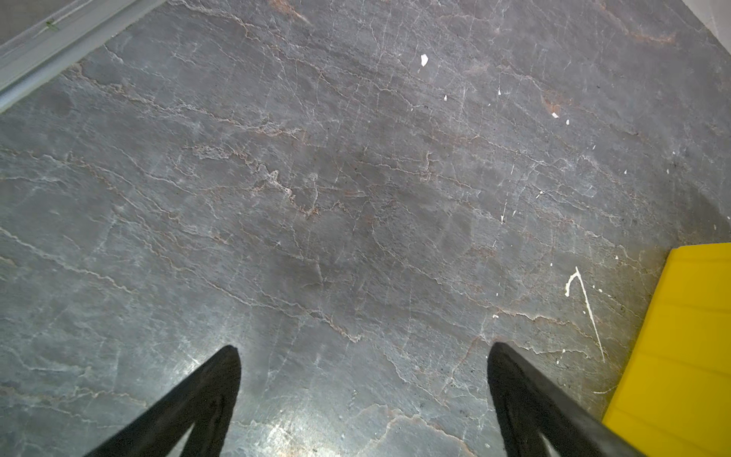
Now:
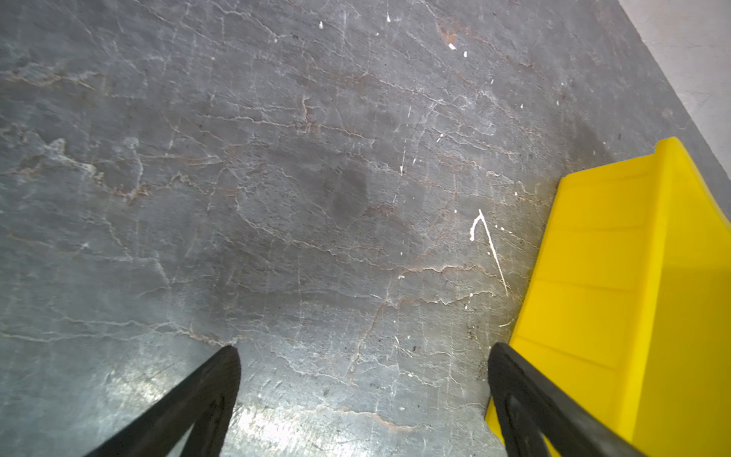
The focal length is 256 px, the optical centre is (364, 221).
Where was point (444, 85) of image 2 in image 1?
[545, 148]
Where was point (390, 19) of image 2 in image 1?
[500, 93]
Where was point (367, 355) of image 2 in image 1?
[460, 382]
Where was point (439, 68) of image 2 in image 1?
[542, 134]
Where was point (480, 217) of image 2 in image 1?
[576, 275]
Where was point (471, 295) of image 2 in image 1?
[563, 351]
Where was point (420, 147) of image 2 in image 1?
[520, 201]
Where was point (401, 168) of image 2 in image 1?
[502, 217]
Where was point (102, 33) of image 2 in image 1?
[307, 104]
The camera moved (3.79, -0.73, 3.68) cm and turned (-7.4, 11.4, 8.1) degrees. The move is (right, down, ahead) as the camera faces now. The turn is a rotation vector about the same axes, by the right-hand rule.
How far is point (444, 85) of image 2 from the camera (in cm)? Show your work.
Same point in image 1: (545, 148)
Lens distortion: small, but non-square pixels can throw off triangulation
Depth ≈ 20.3 cm
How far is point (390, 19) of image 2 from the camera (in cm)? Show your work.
Same point in image 1: (500, 93)
Lens distortion: small, but non-square pixels can throw off triangulation
Depth ≈ 18.9 cm
